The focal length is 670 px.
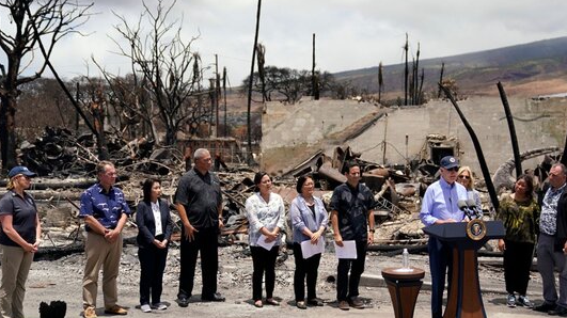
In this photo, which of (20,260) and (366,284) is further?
(366,284)

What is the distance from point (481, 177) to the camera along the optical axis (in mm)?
25074

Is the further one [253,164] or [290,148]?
[253,164]

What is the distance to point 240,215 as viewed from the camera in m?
14.2

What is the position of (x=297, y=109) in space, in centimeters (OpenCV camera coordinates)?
(57, -202, 2730)

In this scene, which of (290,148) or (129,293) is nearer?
(129,293)

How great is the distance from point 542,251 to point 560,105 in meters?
18.9

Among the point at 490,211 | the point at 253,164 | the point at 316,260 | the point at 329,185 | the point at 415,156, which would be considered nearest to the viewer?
the point at 316,260

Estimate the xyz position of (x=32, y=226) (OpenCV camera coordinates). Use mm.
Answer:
(-2485, 672, 6675)

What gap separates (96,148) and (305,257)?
19101mm

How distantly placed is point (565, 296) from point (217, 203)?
4227mm

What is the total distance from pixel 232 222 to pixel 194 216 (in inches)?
217

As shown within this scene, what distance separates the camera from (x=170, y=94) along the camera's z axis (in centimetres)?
3788

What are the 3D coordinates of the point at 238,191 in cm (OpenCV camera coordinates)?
(-113, 82, 1697)

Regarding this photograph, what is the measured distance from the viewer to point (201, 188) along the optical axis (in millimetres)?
8022

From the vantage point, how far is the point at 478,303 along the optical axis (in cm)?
623

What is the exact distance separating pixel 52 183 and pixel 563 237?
16713 millimetres

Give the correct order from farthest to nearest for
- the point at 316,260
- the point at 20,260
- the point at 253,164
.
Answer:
the point at 253,164
the point at 316,260
the point at 20,260

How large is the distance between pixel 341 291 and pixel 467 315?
2055 millimetres

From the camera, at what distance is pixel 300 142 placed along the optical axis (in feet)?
88.9

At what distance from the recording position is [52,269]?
10.1 m

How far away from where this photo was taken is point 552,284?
25.8ft

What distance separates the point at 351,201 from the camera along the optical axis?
7.81m
